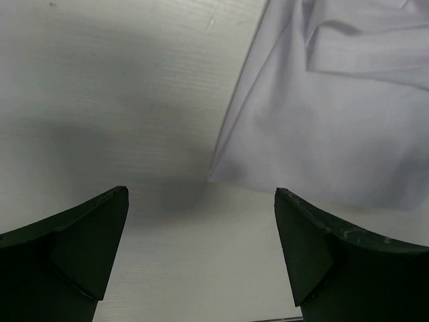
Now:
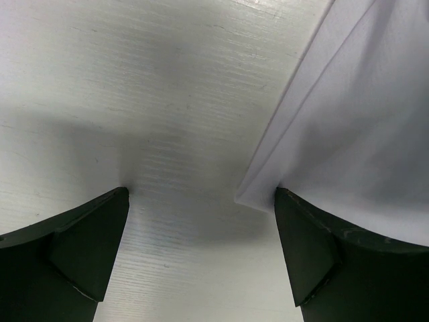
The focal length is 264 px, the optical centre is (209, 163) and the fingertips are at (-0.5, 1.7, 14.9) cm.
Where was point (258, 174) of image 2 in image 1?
[222, 156]
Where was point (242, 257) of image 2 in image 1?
[219, 228]
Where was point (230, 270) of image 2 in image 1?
[210, 241]
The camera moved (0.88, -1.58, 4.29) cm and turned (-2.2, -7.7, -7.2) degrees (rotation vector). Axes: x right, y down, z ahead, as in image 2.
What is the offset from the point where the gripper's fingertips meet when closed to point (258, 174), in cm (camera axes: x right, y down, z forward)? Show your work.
Match in image 1: (222, 156)
Lens distortion: small
Without the rotation = (222, 156) rotated by (2.2, 7.7, 7.2) degrees = (259, 150)
Shift in y = 150 - 174 = -24 px
Pixels from centre = 150 - 163 = -13 px
Depth = (focal length * move down - pixels from centre * move ahead) / shift = (264 * (-1.58) - (-13) * 4.29) / (-24) = (-417.12 - (-55.77)) / (-24) = -361.35 / (-24) = 15.1 cm
Right of the camera = (x - centre x) * depth / focal length = (258 - 209) * 15.1 / 264 = 2.8 cm
Down from the camera = (y - centre y) * depth / focal length = (174 - 163) * 15.1 / 264 = 0.6 cm
Offset = (right, down, depth) - fingertips = (2.8, 0.6, 15.1) - (-0.5, 1.7, 14.9) = (3.3, -1.1, 0.2) cm
Between the fingers? maybe
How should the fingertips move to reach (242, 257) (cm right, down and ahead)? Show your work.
Match in image 1: (219, 228)
Lens distortion: small
Without the rotation = (219, 228) rotated by (2.2, 7.7, 7.2) degrees = (247, 221)
Shift in y = 221 - 257 = -36 px
Pixels from centre = 221 - 163 = 58 px
Depth = (focal length * move down - pixels from centre * move ahead) / shift = (264 * (-1.58) - 58 * 4.29) / (-36) = (-417.12 - 248.82) / (-36) = -665.94 / (-36) = 18.5 cm
Right of the camera = (x - centre x) * depth / focal length = (242 - 209) * 18.5 / 264 = 2.3 cm
Down from the camera = (y - centre y) * depth / focal length = (257 - 163) * 18.5 / 264 = 6.6 cm
Offset = (right, down, depth) - fingertips = (2.3, 6.6, 18.5) - (-0.5, 1.7, 14.9) = (2.8, 4.9, 3.6) cm
Between the fingers? no
